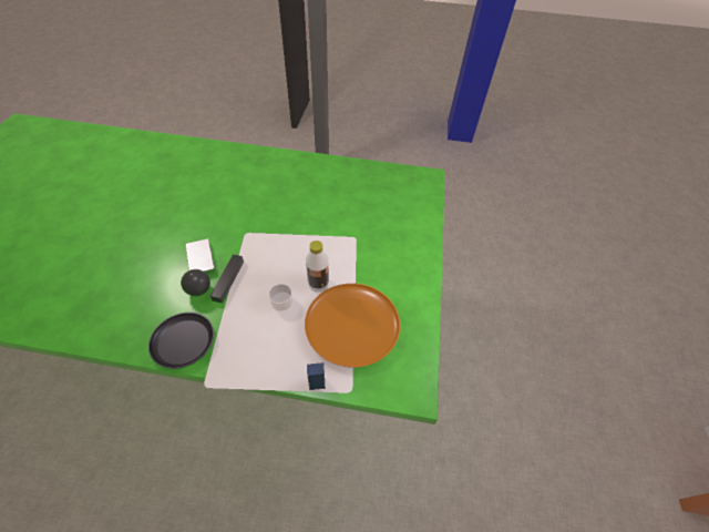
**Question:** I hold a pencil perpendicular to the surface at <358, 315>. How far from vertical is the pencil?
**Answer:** 0 degrees

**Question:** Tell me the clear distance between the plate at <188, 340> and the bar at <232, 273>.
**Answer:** 0.048m

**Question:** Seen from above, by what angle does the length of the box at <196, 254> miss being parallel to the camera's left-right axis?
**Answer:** 69 degrees

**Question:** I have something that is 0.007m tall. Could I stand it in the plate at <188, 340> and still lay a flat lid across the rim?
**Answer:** yep

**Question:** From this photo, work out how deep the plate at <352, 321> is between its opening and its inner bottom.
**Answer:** 0.015m

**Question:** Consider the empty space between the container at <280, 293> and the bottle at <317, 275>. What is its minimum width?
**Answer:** 0.049m

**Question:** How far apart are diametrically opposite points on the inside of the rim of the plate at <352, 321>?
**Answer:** 0.216m

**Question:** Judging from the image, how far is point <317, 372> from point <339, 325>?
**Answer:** 0.173m

